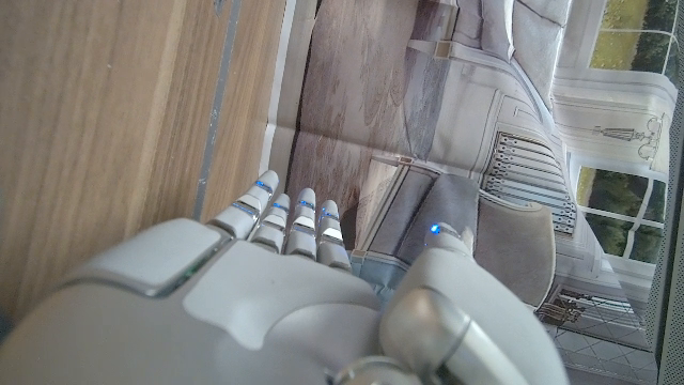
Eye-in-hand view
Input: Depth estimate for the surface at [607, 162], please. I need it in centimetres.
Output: 51.8
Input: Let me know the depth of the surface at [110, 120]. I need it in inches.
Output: 4.8
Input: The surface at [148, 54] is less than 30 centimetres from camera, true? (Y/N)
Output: Y
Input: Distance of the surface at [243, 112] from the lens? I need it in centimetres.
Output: 30.9
